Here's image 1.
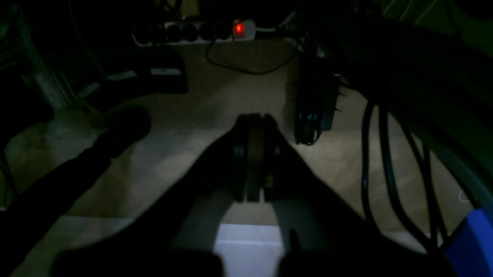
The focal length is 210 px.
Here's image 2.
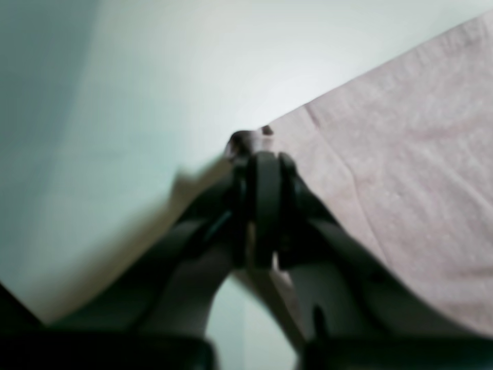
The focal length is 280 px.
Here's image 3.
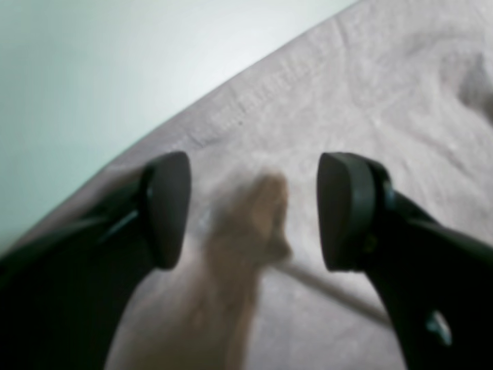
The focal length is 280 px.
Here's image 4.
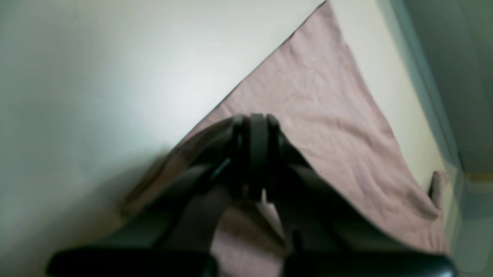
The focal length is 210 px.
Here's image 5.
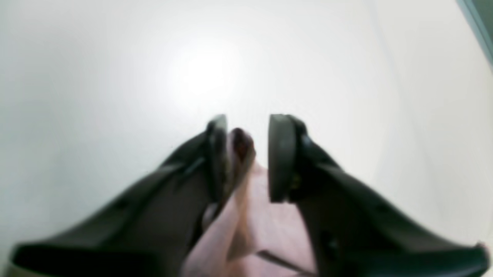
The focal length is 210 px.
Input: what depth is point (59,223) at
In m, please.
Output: 0.116 metres.
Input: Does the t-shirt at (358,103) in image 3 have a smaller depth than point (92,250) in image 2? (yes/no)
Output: No.
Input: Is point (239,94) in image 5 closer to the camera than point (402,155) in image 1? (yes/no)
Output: Yes.
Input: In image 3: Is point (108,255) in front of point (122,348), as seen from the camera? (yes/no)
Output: Yes.
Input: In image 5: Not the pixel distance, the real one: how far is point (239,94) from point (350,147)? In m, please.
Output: 0.128 metres.
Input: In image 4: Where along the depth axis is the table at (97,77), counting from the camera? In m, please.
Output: 0.162 metres.
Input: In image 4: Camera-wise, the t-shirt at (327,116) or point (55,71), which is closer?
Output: Point (55,71).
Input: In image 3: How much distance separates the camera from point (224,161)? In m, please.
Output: 0.135 metres.
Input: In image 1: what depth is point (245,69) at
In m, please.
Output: 0.636 metres.
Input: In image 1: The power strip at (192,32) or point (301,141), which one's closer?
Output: The power strip at (192,32).
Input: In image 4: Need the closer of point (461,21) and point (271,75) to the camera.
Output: Point (271,75).
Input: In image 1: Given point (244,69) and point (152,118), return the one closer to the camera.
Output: Point (244,69).
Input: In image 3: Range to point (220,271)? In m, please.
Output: 0.135 metres.
